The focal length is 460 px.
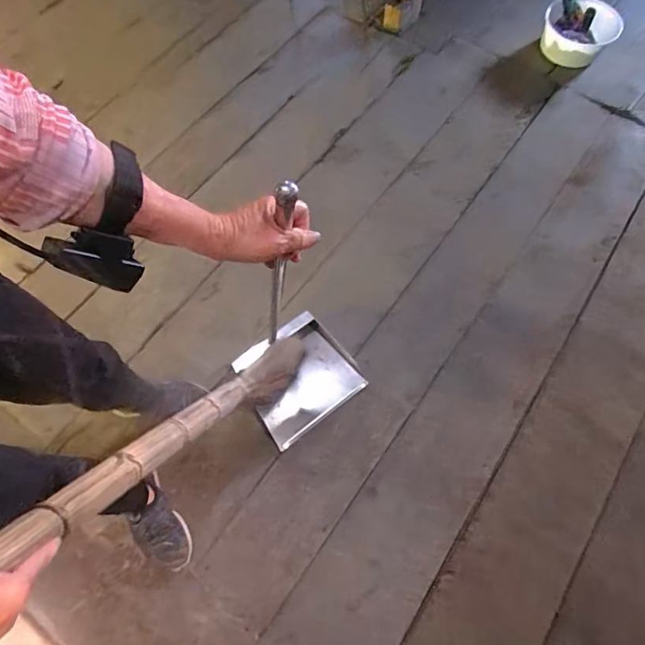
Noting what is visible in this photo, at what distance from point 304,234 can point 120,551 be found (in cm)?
84.8

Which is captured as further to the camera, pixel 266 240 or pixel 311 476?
pixel 311 476

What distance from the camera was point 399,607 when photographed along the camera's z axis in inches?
36.81

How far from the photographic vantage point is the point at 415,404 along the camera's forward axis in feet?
3.645

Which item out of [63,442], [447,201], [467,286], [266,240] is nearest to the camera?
[266,240]

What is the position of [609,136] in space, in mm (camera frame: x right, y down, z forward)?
(862, -560, 1361)

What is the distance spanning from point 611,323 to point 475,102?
85.2 cm

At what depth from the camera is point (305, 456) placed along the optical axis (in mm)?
1044

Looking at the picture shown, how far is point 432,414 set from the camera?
109.8cm

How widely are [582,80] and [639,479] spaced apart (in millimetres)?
1247

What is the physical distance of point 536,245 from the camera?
49.48 inches

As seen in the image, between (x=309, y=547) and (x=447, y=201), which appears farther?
(x=447, y=201)

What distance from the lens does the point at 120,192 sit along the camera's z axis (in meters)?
0.340

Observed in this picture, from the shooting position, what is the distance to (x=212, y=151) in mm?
1789

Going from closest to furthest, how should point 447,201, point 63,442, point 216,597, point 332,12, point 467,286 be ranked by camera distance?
1. point 216,597
2. point 63,442
3. point 467,286
4. point 447,201
5. point 332,12

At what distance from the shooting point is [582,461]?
1.017 metres

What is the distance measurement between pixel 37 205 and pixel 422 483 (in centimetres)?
93.4

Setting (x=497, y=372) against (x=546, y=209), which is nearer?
(x=497, y=372)

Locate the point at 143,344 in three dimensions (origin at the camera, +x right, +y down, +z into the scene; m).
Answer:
(-0.423, 0.052, 1.078)

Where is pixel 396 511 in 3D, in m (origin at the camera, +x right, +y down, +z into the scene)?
(0.159, 0.409, 0.993)

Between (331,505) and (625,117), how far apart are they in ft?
4.709

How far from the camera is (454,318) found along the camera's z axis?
1.194 metres

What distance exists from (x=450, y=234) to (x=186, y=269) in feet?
2.385
